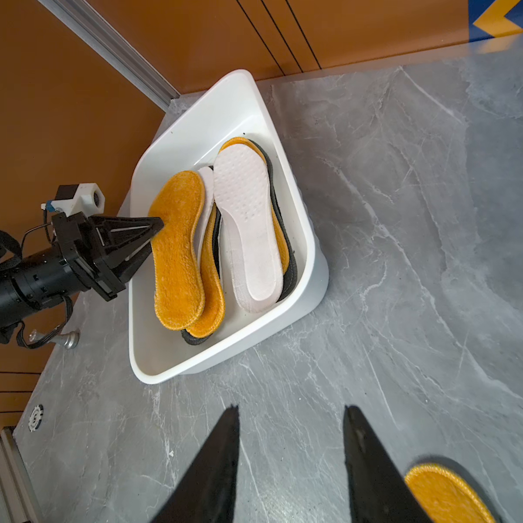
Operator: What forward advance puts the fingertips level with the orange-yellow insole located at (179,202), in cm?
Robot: around 34 centimeters
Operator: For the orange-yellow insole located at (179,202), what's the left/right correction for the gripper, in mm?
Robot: left by 163 millimeters
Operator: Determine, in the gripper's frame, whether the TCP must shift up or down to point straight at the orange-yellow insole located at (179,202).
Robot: down
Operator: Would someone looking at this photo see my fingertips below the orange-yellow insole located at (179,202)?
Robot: yes
